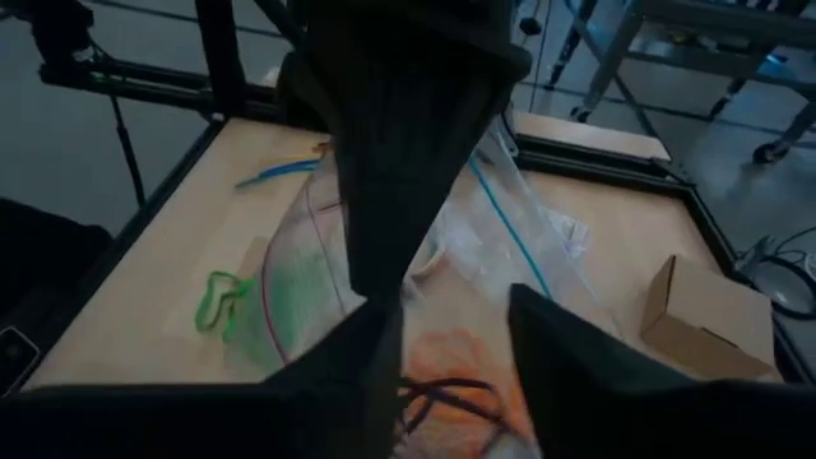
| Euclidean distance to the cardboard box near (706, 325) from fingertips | 43 centimetres. |
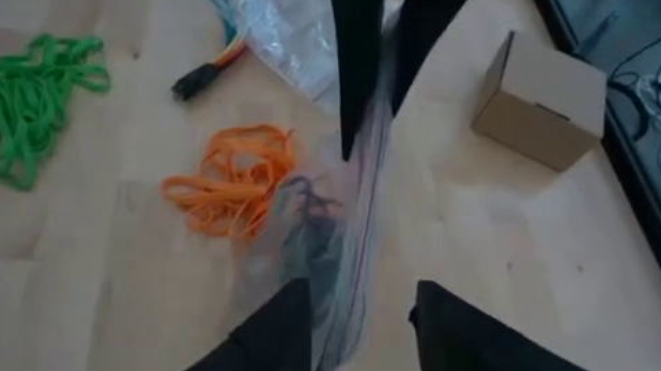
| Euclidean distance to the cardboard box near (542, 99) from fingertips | 38 centimetres. |
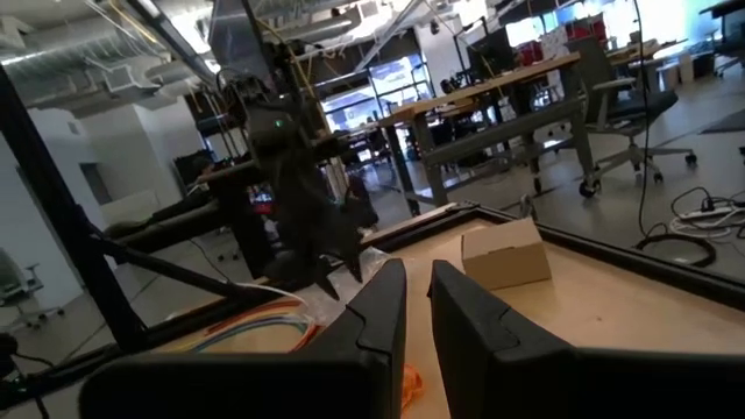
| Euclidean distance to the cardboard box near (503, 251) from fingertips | 41 centimetres. |
